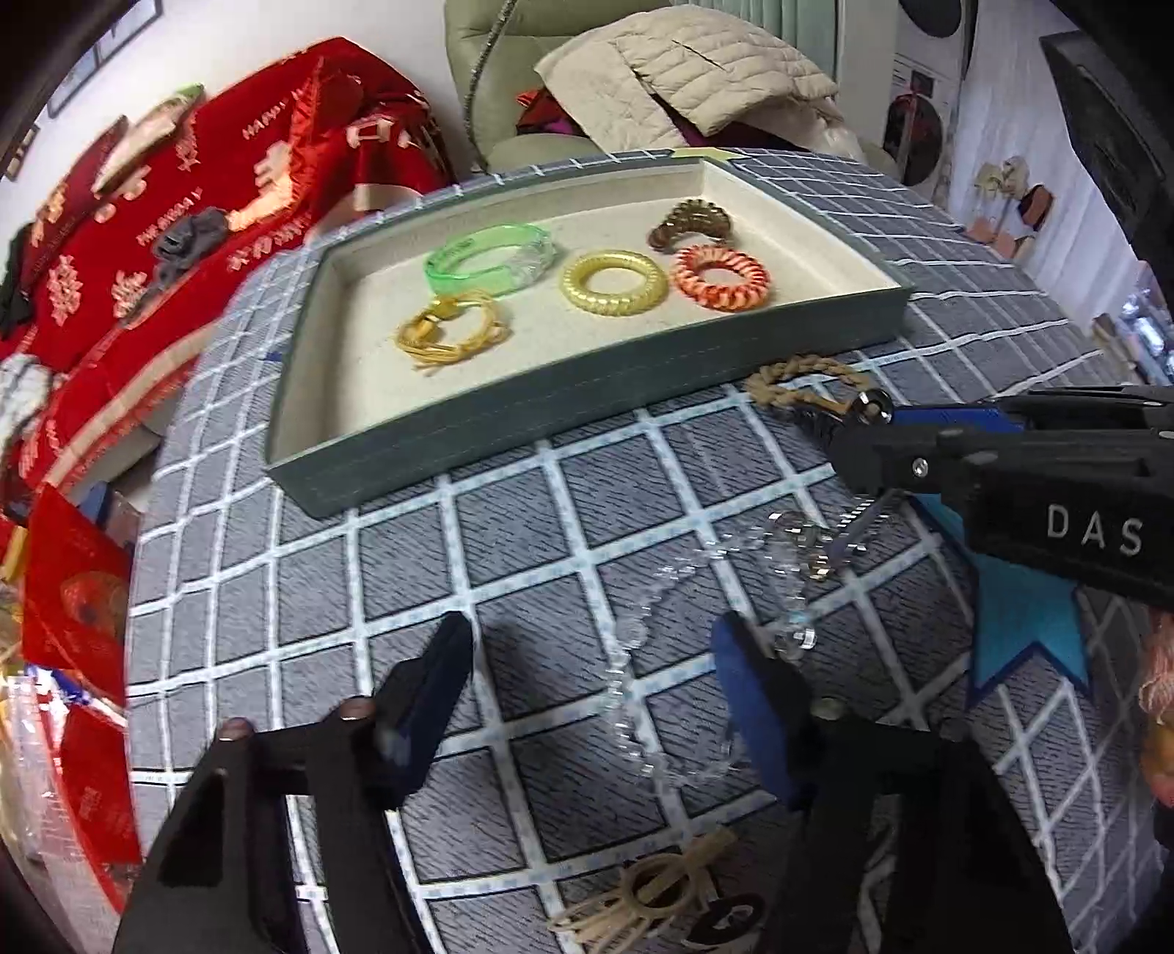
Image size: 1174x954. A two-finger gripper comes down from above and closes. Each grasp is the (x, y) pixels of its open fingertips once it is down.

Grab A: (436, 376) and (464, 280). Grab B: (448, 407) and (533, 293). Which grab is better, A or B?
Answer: A

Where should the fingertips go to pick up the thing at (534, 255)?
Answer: [[420, 301], [567, 252]]

